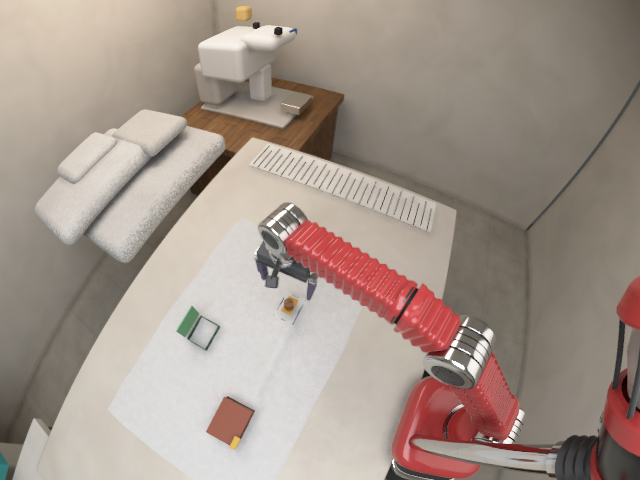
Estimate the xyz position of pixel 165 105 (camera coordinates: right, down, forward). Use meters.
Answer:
(-1.214, -1.057, 1.859)

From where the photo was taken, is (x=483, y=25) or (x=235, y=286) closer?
(x=235, y=286)

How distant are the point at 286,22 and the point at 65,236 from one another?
1984 mm

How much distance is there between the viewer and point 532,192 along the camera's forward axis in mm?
1940

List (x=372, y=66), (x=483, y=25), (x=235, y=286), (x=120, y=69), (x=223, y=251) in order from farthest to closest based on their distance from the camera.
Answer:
(x=372, y=66)
(x=120, y=69)
(x=483, y=25)
(x=223, y=251)
(x=235, y=286)

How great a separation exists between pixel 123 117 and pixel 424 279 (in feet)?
6.838

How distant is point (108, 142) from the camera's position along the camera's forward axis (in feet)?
3.512

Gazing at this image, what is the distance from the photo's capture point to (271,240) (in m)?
0.529

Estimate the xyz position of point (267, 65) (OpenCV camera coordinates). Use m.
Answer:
(-0.342, -1.137, 1.612)

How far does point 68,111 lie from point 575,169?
3504 mm

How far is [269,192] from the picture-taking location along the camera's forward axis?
127.6 cm

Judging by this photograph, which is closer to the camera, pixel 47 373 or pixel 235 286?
pixel 235 286

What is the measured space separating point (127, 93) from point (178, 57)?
535mm

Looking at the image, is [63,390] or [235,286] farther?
[63,390]

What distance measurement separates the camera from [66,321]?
1486 mm

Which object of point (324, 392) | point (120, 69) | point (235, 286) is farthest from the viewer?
point (120, 69)

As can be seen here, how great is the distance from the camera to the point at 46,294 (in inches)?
51.53

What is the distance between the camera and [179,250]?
1.080 meters

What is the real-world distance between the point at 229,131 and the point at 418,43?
1366mm

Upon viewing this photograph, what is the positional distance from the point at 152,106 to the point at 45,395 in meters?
2.307

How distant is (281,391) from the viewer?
2.728 ft

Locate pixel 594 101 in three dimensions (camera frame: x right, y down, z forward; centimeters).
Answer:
(184.7, -93.2, 112.9)

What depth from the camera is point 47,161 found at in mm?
1088
